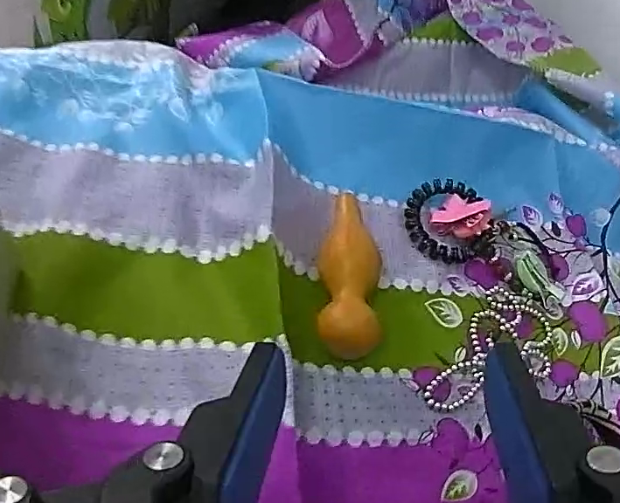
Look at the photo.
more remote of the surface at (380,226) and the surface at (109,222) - the surface at (380,226)
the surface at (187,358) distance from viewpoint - 210 mm
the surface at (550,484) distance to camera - 71 mm
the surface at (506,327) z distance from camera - 263 mm
